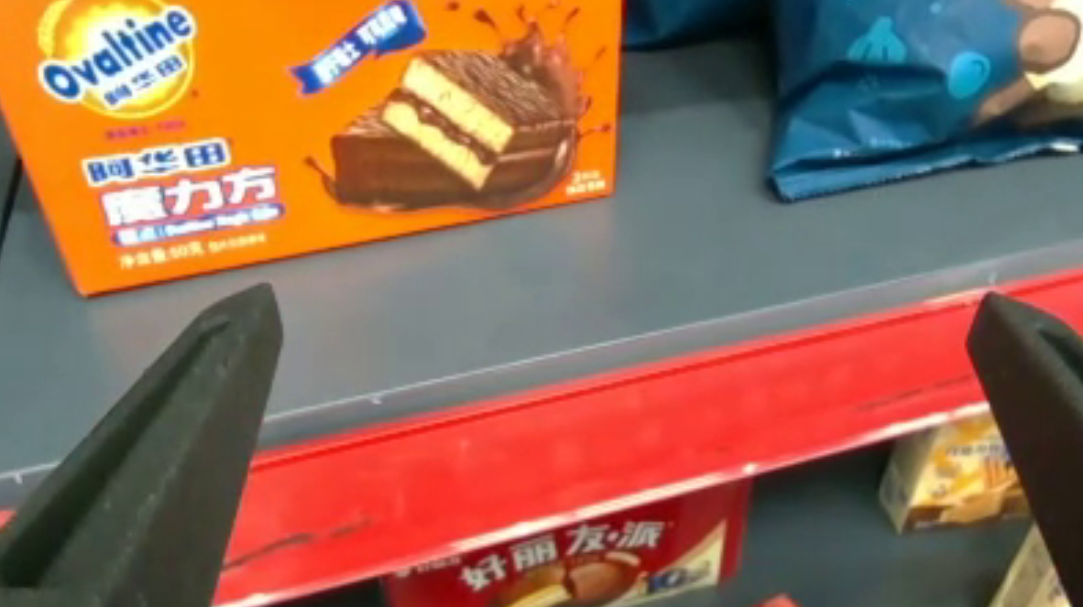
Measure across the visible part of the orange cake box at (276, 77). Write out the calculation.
Physical span ≈ 17.7 cm
Edges: (1, 104), (616, 45)
Apparent span = √((616 − 1)² + (104 − 45)²) = 618 px
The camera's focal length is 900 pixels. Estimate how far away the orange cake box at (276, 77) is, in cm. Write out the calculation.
Distance = focal length × physical span ÷ apparent span = 900 × 17.7 ÷ 618 = 25.8 cm
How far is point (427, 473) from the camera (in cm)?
24.5
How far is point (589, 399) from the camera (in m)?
0.253
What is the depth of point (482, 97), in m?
0.285
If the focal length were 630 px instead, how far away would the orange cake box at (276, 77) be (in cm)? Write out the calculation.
Distance = focal length × physical span ÷ apparent span = 630 × 17.7 ÷ 618 = 18.0 cm
